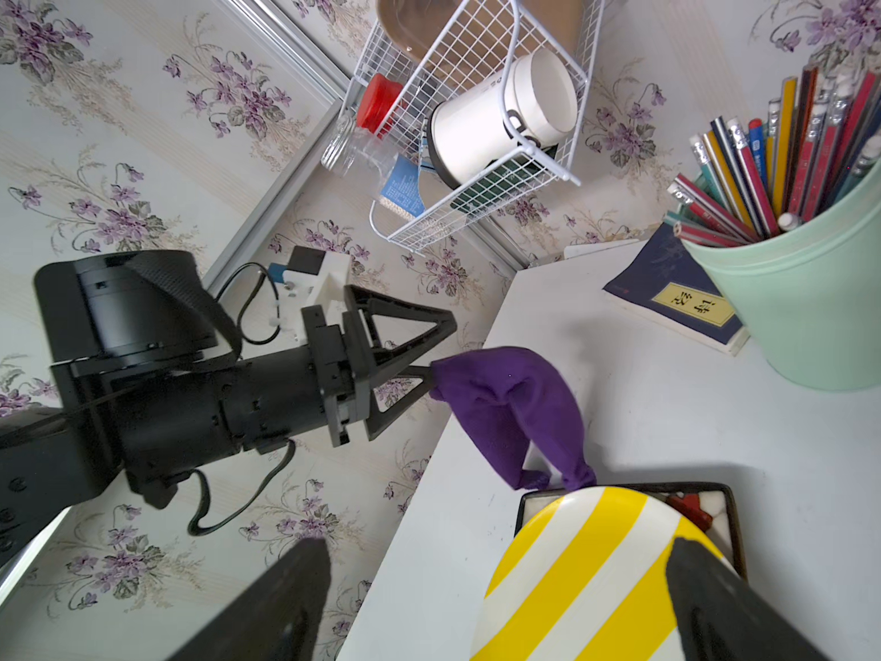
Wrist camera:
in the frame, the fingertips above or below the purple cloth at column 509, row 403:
below
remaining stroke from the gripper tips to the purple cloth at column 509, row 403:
235 millimetres
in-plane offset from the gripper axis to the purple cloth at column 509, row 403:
right 14 millimetres, down 122 millimetres
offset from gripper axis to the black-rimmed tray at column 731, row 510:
right 166 millimetres, down 130 millimetres
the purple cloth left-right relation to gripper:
right
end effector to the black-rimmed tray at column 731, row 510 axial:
129 millimetres
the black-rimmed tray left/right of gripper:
right
